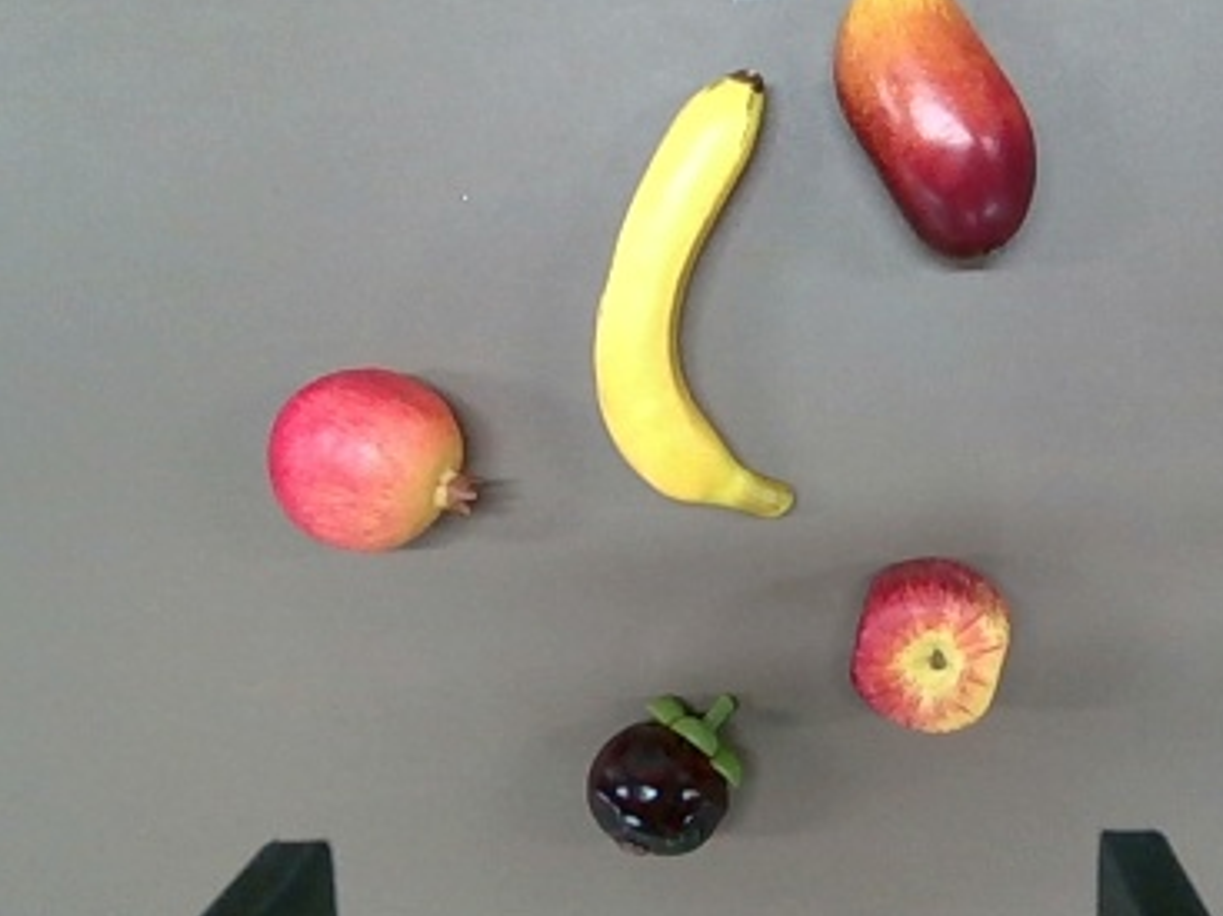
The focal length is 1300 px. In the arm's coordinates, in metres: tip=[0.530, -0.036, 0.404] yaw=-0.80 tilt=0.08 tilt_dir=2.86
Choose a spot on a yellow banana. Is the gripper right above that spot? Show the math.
Yellow banana: pixel (671, 308)
Where the gripper would land: (847, 400)
Offset right in the image ≈ -0.073 m
Offset up in the image ≈ 0.044 m
Image right, in the arm's axes = (cos(yaw), sin(yaw)) = (cos(-0.80), sin(-0.80)) = (0.697, -0.717)
Image up, in the arm's axes = (-sin(yaw), cos(yaw)) = (0.717, 0.697)
Move = offset right * image right + offset up * image up = -0.073 * (0.697, -0.717) + 0.044 * (0.717, 0.697) = (-0.019, 0.083) m
Goal = tip + move = (0.530, -0.036) + (-0.019, 0.083) = (0.511, 0.047) m
Distance to move = sqrt((-0.019)^2 + 0.083^2) = 0.085 m
Lined up (within 0.02 m)? 0.085 >= 0.02, so no
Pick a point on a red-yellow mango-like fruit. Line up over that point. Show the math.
Red-yellow mango-like fruit: pixel (934, 104)
Where the gripper would land: (847, 400)
Offset right in the image ≈ 0.038 m
Offset up in the image ≈ 0.124 m
Image right, in the arm's axes = (cos(yaw), sin(yaw)) = (cos(-0.80), sin(-0.80)) = (0.697, -0.717)
Image up, in the arm's axes = (-sin(yaw), cos(yaw)) = (0.717, 0.697)
Move = offset right * image right + offset up * image up = 0.038 * (0.697, -0.717) + 0.124 * (0.717, 0.697) = (0.115, 0.059) m
Goal = tip + move = (0.530, -0.036) + (0.115, 0.059) = (0.645, 0.023) m
Distance to move = sqrt(0.115^2 + 0.059^2) = 0.129 m
Already lined up (within 0.02 m)? 0.129 >= 0.02, so no
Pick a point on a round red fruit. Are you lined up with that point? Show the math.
Round red fruit: pixel (368, 458)
Where the gripper would land: (847, 400)
Offset right in the image ≈ -0.191 m
Offset up in the image ≈ -0.012 m
Image right, in the arm's axes = (cos(yaw), sin(yaw)) = (cos(-0.80), sin(-0.80)) = (0.697, -0.717)
Image up, in the arm's axes = (-sin(yaw), cos(yaw)) = (0.717, 0.697)
Move = offset right * image right + offset up * image up = -0.191 * (0.697, -0.717) + (-0.012) * (0.717, 0.697) = (-0.142, 0.129) m
Goal = tip + move = (0.530, -0.036) + (-0.142, 0.129) = (0.388, 0.093) m
Distance to move = sqrt((-0.142)^2 + 0.129^2) = 0.192 m
Lined up (within 0.02 m)? 0.192 >= 0.02, so no
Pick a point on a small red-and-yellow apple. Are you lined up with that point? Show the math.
Small red-and-yellow apple: pixel (931, 644)
Where the gripper would land: (847, 400)
Offset right in the image ≈ 0.035 m
Offset up in the image ≈ -0.089 m
Image right, in the arm's axes = (cos(yaw), sin(yaw)) = (cos(-0.80), sin(-0.80)) = (0.697, -0.717)
Image up, in the arm's axes = (-sin(yaw), cos(yaw)) = (0.717, 0.697)
Move = offset right * image right + offset up * image up = 0.035 * (0.697, -0.717) + (-0.089) * (0.717, 0.697) = (-0.039, -0.087) m
Goal = tip + move = (0.530, -0.036) + (-0.039, -0.087) = (0.491, -0.123) m
Distance to move = sqrt((-0.039)^2 + (-0.087)^2) = 0.095 m
Lined up (within 0.02 m)? 0.095 >= 0.02, so no
